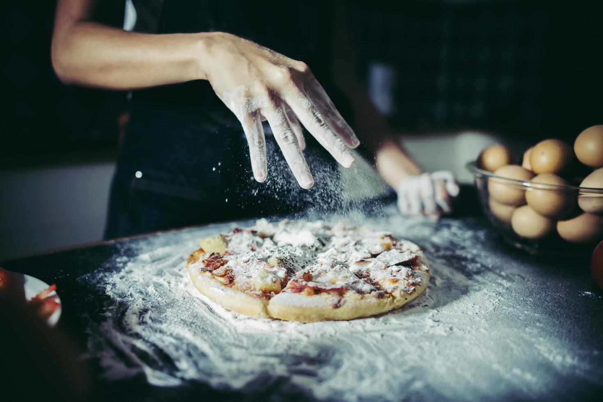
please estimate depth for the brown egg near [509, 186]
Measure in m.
~0.593 metres
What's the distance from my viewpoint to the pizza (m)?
~0.519 metres
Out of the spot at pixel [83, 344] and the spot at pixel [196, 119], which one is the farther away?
The spot at pixel [196, 119]
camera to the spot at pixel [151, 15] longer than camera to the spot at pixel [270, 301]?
Yes
